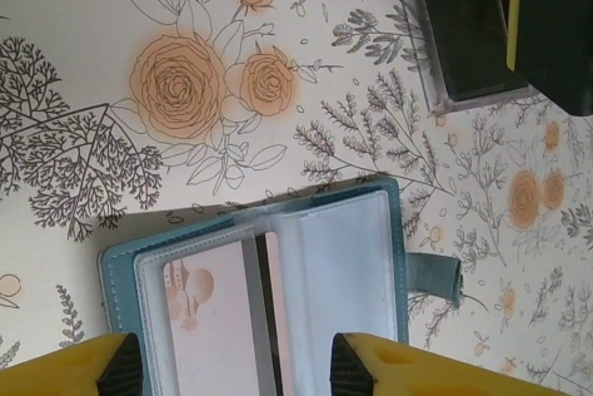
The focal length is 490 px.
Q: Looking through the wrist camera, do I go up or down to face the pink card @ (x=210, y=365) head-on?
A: down
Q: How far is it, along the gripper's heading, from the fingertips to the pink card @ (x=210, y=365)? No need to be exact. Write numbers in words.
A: six centimetres
